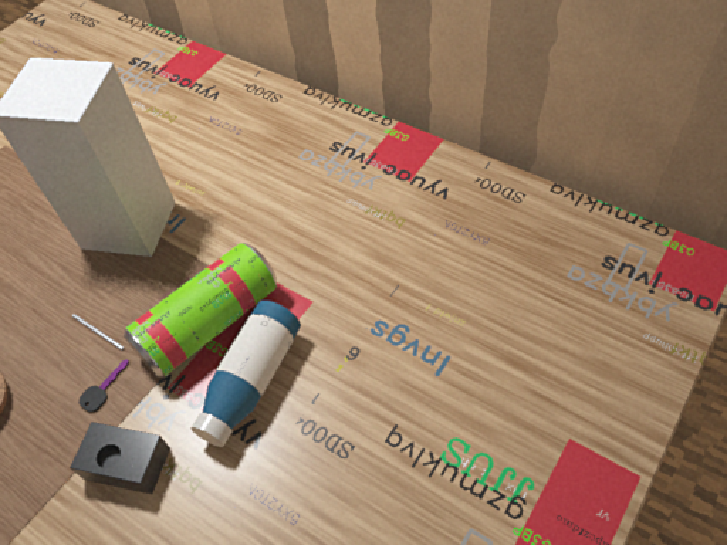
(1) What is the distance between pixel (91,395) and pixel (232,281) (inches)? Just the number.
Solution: 6
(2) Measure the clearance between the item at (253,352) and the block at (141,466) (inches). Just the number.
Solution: 1
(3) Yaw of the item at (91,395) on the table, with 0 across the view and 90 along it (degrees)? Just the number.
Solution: 56
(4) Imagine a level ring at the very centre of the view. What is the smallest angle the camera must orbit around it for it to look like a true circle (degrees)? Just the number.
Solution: 35
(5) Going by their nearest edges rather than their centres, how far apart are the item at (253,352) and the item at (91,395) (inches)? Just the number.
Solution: 4
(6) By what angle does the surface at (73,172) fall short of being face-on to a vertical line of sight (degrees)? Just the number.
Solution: 90
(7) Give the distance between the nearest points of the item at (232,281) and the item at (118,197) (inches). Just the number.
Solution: 3
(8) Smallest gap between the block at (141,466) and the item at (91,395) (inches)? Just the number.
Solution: 1
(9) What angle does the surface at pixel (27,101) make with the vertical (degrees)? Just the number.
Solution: 90
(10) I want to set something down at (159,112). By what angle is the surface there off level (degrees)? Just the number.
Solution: 0
